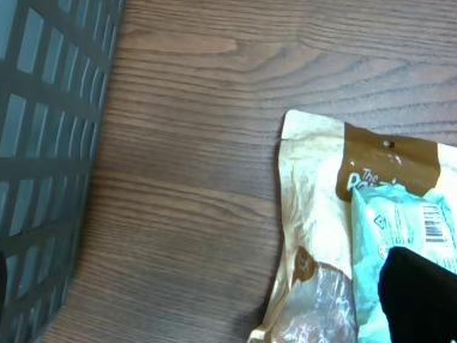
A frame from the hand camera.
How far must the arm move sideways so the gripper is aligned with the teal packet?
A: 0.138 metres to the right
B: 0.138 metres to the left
A
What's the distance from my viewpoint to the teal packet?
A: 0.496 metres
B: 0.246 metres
B
